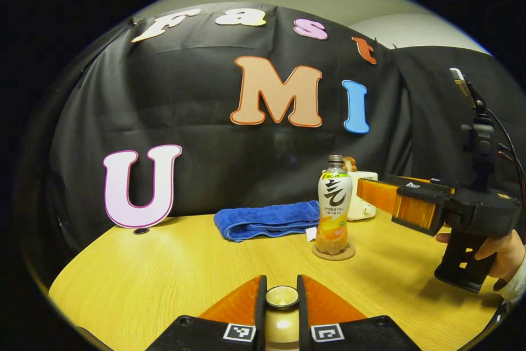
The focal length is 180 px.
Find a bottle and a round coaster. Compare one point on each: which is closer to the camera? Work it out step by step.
Bottle: at (336, 183), depth ≈ 28.6 cm
Round coaster: at (348, 252), depth ≈ 33.2 cm
Comparison: 28.6 < 33.2
Answer: bottle
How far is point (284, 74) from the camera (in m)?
0.560
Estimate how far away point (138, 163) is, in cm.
46.5
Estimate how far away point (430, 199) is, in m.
0.124
